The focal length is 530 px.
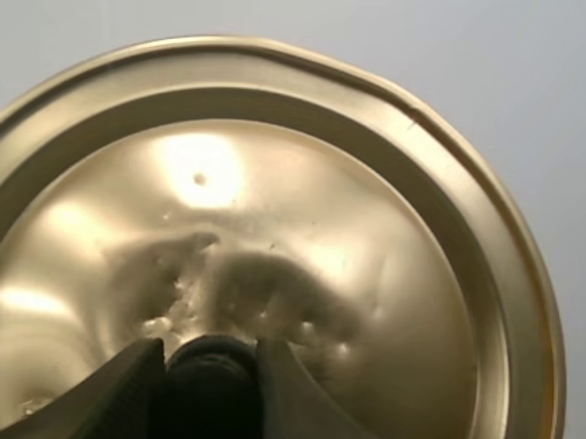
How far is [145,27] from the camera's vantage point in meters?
0.307

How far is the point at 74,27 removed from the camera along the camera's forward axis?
0.303 metres

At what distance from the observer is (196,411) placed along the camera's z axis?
117 millimetres

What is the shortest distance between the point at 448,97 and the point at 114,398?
273 mm

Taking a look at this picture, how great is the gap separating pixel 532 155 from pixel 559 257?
0.202 feet

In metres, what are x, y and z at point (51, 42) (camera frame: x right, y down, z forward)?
(-0.143, -0.105, 0.303)

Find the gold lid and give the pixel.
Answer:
(219, 219)

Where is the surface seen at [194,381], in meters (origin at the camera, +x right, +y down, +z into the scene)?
(-0.022, 0.037, 0.117)

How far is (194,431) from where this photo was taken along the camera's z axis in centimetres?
11.6

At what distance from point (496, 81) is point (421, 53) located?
0.155ft

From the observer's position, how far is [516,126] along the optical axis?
31.3 centimetres

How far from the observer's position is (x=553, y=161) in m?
0.313

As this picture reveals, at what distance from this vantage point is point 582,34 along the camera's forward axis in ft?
1.041

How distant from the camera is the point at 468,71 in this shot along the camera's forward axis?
0.313 m
